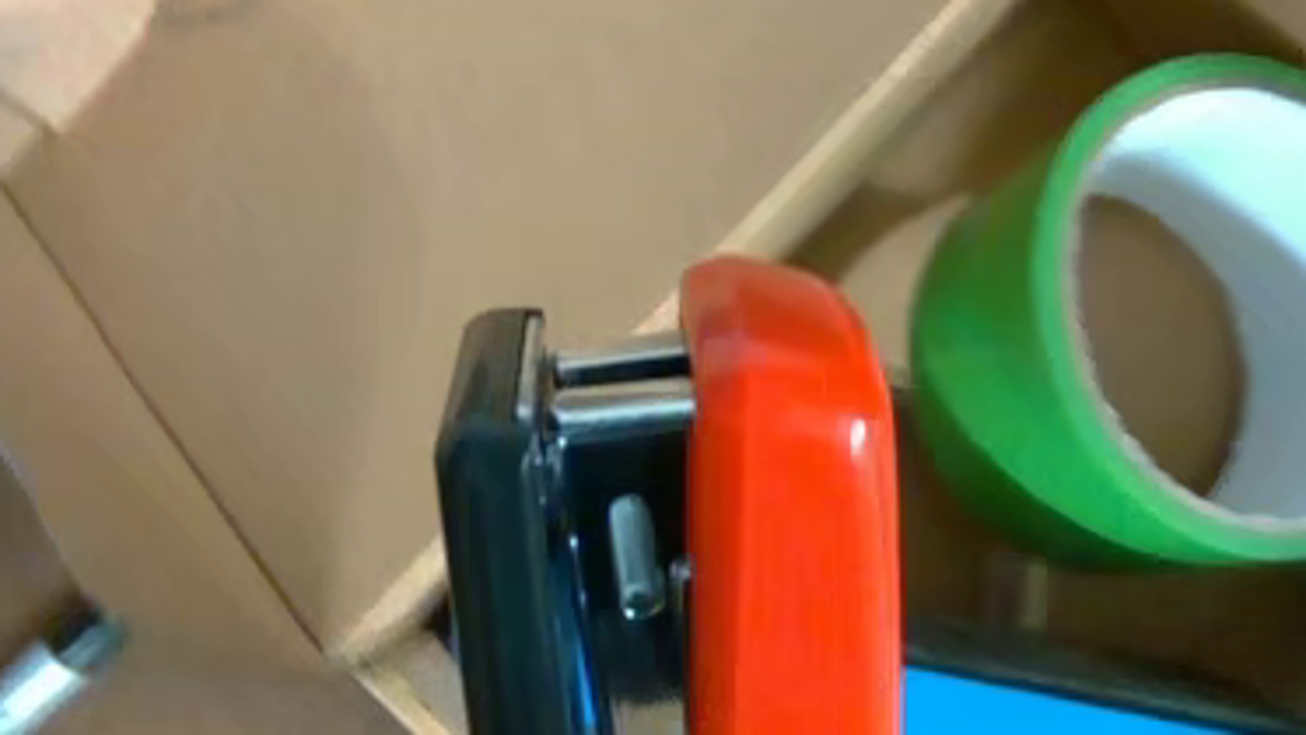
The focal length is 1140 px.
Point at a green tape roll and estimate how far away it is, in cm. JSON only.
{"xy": [1227, 141], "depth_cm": 21.3}
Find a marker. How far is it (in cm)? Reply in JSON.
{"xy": [61, 663], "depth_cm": 25.5}
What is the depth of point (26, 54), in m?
0.206
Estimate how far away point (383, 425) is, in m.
0.168
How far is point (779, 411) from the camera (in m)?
0.071
